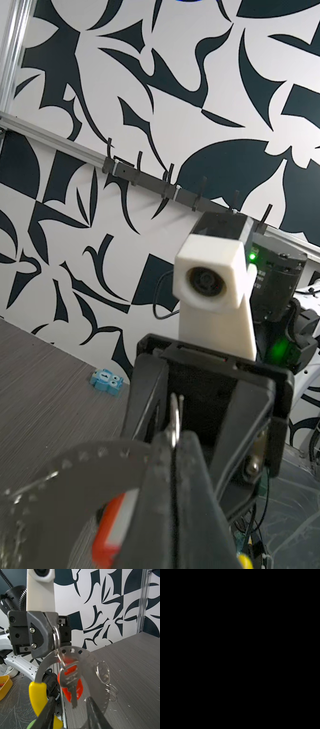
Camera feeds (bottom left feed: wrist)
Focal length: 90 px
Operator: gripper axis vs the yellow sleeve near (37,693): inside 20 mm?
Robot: no
